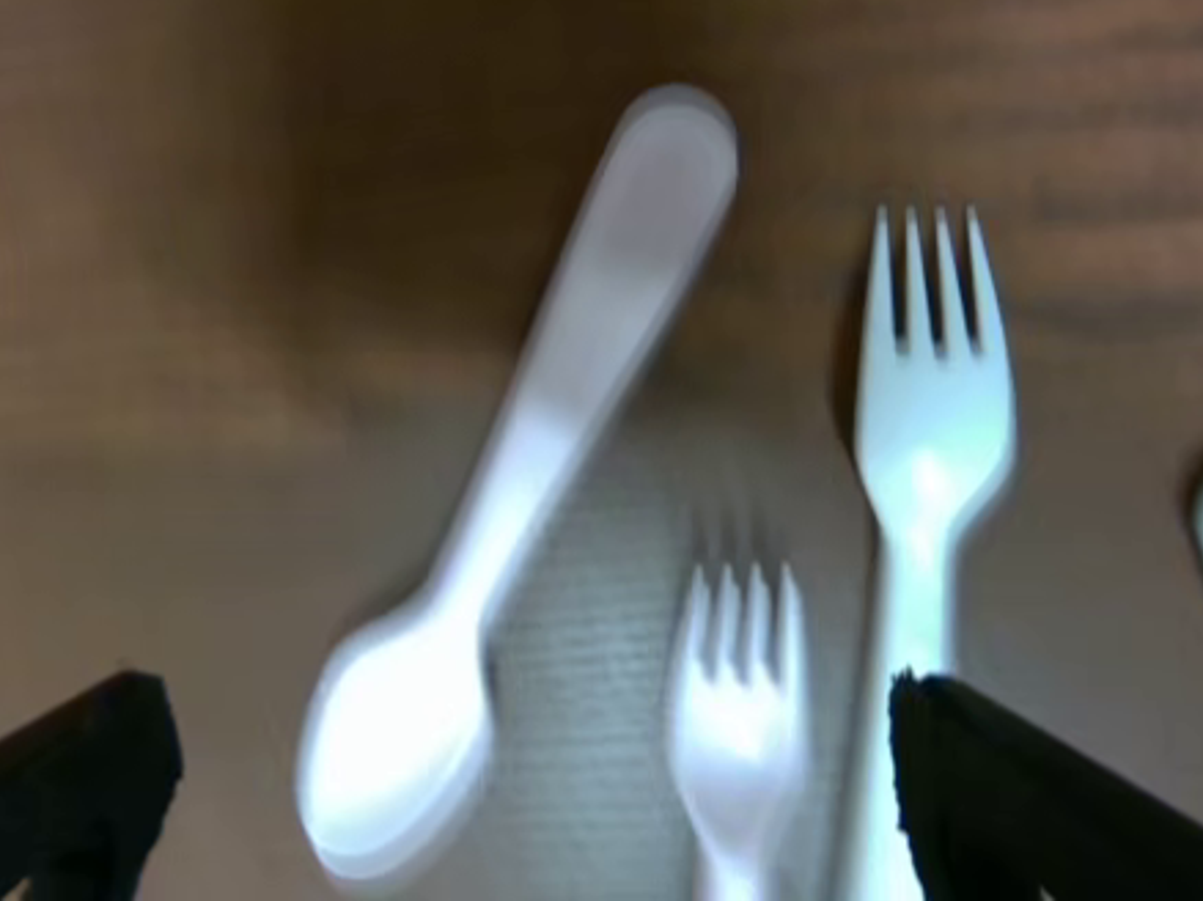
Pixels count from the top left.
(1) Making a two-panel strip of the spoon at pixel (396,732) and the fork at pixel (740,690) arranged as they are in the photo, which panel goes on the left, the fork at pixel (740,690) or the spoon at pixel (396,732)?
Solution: the spoon
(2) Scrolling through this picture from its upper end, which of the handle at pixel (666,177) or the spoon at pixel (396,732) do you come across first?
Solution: the handle
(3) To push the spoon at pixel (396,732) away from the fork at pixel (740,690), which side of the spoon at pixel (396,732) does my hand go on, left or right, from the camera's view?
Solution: right
